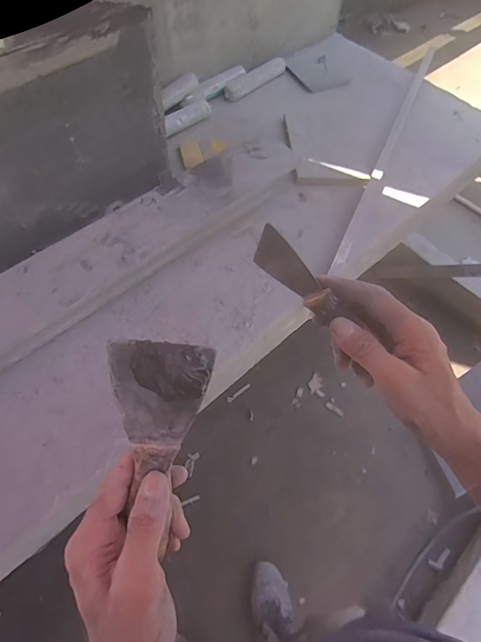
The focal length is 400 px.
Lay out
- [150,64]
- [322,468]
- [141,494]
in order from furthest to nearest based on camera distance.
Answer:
1. [322,468]
2. [150,64]
3. [141,494]

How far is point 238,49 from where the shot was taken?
1.269 m

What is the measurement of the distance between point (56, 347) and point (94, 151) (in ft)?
1.298

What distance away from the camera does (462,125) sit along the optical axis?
4.313 feet

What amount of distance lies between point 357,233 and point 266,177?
260 millimetres

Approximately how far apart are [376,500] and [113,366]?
1437 mm

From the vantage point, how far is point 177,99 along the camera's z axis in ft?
3.962

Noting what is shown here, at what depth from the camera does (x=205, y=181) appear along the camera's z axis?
38.28 inches

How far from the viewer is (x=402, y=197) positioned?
1.118 meters

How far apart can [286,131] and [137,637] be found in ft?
4.005

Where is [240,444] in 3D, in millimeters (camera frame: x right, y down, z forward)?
(1, 465, 1517)

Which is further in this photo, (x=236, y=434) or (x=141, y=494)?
(x=236, y=434)

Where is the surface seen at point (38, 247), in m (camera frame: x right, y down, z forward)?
(-0.432, -0.157, 0.863)

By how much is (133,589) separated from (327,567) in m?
1.365

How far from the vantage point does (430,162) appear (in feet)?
4.074

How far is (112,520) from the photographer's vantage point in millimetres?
278

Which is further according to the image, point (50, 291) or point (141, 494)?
point (50, 291)

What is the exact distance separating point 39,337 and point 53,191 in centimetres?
29.3

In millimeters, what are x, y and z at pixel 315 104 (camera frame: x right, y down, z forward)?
(261, -757, 1404)

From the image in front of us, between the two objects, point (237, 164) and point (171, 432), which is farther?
point (237, 164)

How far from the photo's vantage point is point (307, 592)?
1.327 m

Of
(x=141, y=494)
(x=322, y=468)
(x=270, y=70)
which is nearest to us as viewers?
(x=141, y=494)

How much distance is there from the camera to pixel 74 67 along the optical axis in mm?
671
